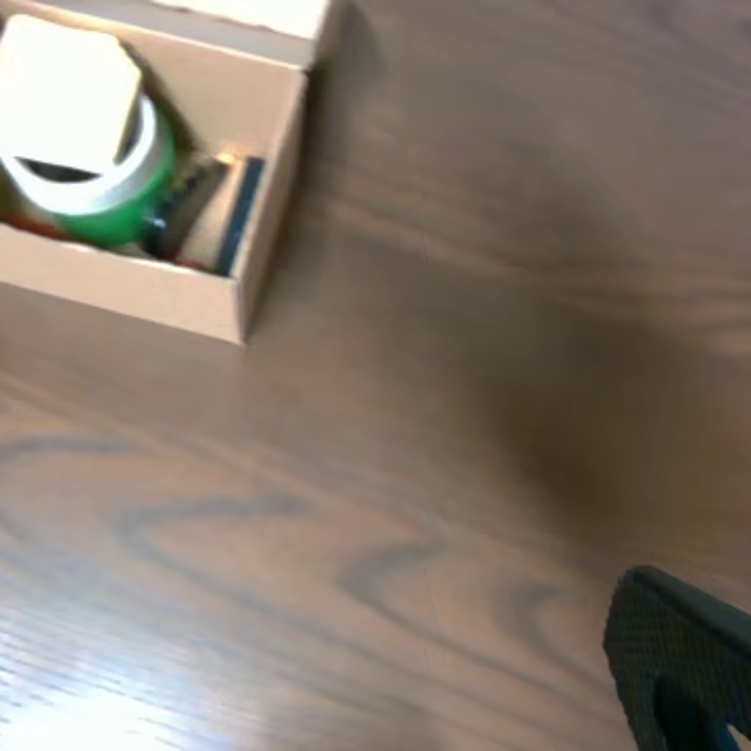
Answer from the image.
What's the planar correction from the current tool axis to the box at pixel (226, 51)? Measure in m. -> 0.033 metres to the left, 0.078 metres up.
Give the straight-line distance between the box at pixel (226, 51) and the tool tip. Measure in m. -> About 0.354 metres.
